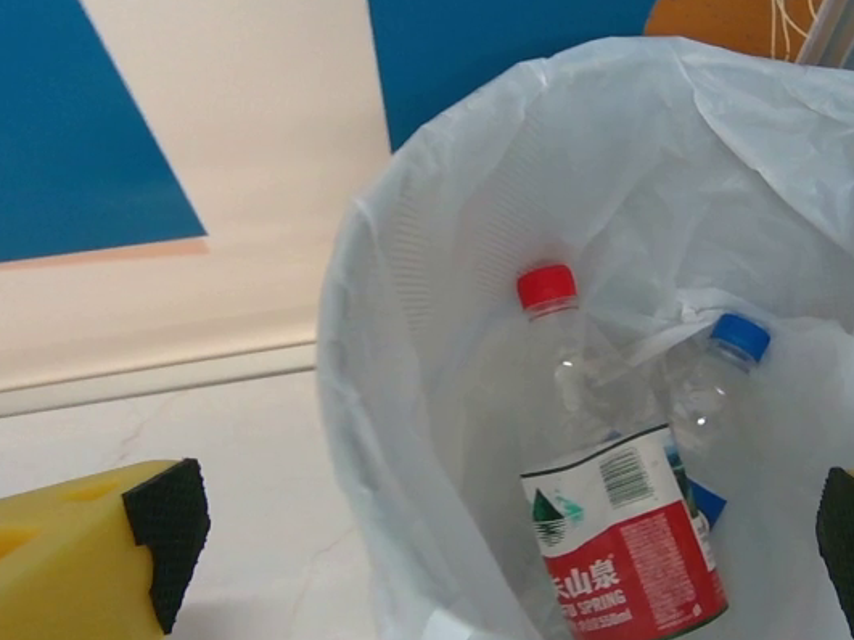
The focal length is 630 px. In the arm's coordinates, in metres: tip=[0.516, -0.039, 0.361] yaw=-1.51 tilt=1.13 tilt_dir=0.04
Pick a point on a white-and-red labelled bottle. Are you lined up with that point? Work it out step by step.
White-and-red labelled bottle: at (632, 573)
Spot straight below the gripper: (500, 600)
Gap right in the picture ≈ 0.065 m
Gap up in the picture ≈ 0.039 m
Picture right, in the arm's axes = (cos(yaw), sin(yaw)) = (cos(-1.51), sin(-1.51)) = (0.061, -0.998)
Picture up, in the arm's axes = (-sin(yaw), cos(yaw)) = (0.998, 0.061)
Move = gap right × picture right + gap up × picture up = 0.065 × (0.061, -0.998) + 0.039 × (0.998, 0.061) = (0.043, -0.062) m
Target = tip + move = (0.516, -0.039) + (0.043, -0.062) = (0.559, -0.101) m
Distance to move = √(0.043² + (-0.062)²) = 0.075 m
Lined up (within 0.02 m)? 0.075 ≥ 0.02, so no
